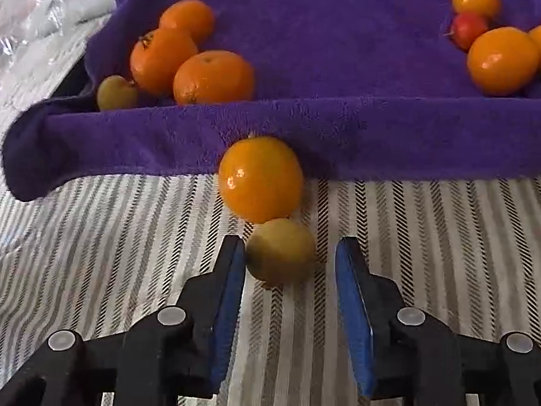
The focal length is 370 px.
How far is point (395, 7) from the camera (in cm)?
22.1
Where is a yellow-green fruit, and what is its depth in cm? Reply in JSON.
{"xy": [282, 252], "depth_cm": 11.9}
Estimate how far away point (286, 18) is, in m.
0.241
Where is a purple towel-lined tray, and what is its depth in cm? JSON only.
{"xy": [341, 118], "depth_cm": 13.2}
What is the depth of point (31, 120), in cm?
17.1
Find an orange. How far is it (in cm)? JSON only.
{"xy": [261, 178], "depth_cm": 13.3}
